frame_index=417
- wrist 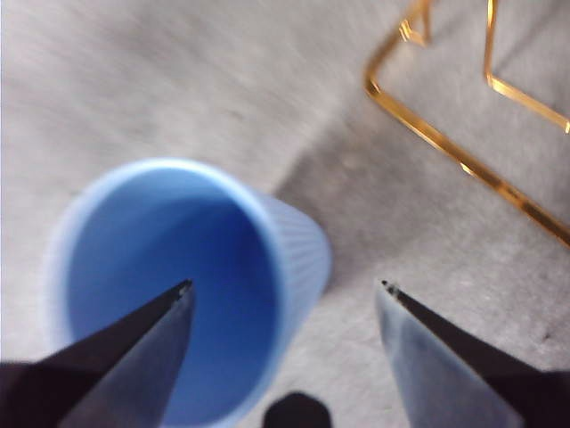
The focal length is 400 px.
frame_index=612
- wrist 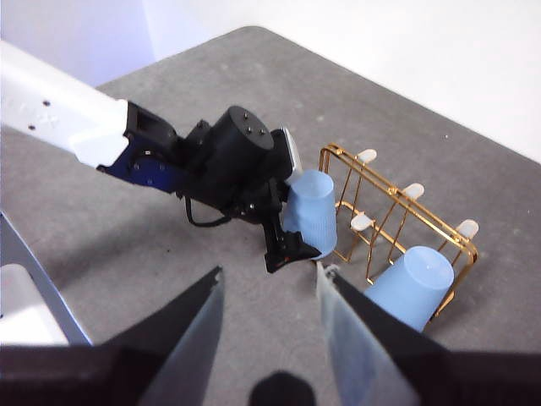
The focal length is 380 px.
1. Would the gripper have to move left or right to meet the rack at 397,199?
Right
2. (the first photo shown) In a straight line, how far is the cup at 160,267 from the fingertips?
0.069 m
